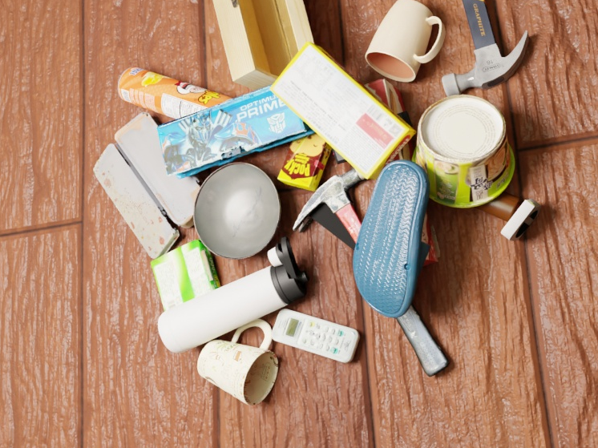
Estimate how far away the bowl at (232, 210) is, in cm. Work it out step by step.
Endpoints: (237, 162), (237, 259)
Actual span ≈ 15.1 cm
Span in the image = 259 - 162 = 97 px
Focal length ≈ 740 px
Depth = focal length * actual span / span in the image = 740 * 15.1 / 97 = 115.2 cm
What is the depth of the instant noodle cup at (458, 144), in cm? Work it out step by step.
Endpoints: (464, 94), (464, 208)
Actual span ≈ 15.7 cm
Span in the image = 208 - 94 = 114 px
Depth = focal length * actual span / span in the image = 740 * 15.7 / 114 = 101.9 cm
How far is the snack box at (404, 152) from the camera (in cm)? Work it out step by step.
Endpoints: (376, 79), (437, 262)
Actual span ≈ 28.1 cm
Span in the image = sqrt((437 - 376)^2 + (262 - 79)^2) = 193 px
Depth = focal length * actual span / span in the image = 740 * 28.1 / 193 = 107.7 cm
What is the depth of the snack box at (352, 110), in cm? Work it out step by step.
Endpoints: (288, 63), (390, 156)
Actual span ≈ 19.4 cm
Span in the image = sqrt((390 - 288)^2 + (156 - 63)^2) = 138 px
Depth = focal length * actual span / span in the image = 740 * 19.4 / 138 = 104.0 cm
